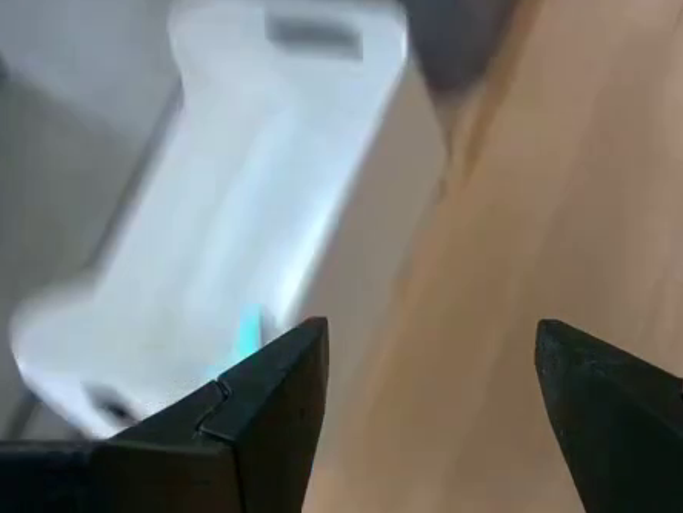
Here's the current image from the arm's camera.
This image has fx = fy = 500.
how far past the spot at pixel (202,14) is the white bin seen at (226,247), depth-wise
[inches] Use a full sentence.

The additional distance from the camera to the white bin seen at (226,247), beyond the spot at pixel (202,14), is 2.0in.

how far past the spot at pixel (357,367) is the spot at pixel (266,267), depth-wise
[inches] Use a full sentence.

The additional distance from the camera to the spot at pixel (266,267), beyond the spot at pixel (357,367), is 1.9in.

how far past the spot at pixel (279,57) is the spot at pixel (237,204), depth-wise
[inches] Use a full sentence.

The additional distance from the camera to the spot at pixel (237,204), beyond the spot at pixel (279,57), is 1.7in.

